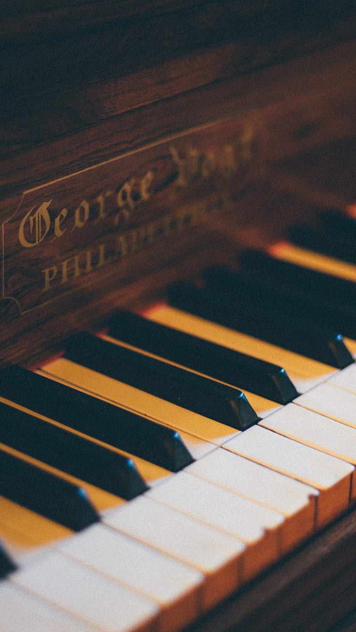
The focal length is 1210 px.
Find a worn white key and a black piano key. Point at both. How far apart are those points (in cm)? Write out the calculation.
Worn white key: at (140, 401), depth ≈ 50.6 cm
Black piano key: at (162, 380), depth ≈ 51.3 cm
Difference across the image ≈ 1.2 cm
Depth difference = 51.3 - 50.6 = 0.7 cm
Straight-line distance = sqrt(difference across the image^2 + depth difference^2) = sqrt(1.2^2 + 0.7^2) = 1.4 cm
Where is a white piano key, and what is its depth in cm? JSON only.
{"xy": [245, 345], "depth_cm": 55.7}
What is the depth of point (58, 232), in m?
0.516
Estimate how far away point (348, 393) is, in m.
0.518
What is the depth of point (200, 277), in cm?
60.7
